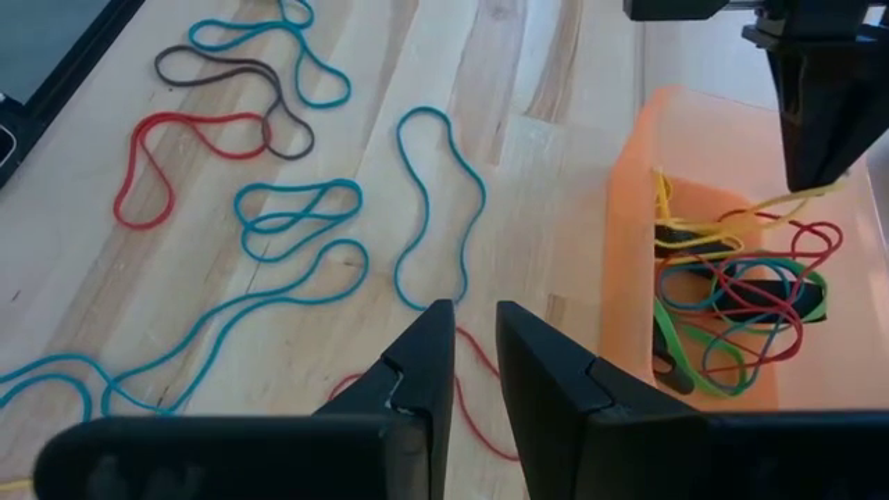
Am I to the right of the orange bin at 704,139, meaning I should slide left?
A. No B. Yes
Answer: A. No
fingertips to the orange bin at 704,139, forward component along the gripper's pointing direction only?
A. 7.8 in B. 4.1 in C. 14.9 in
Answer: A. 7.8 in
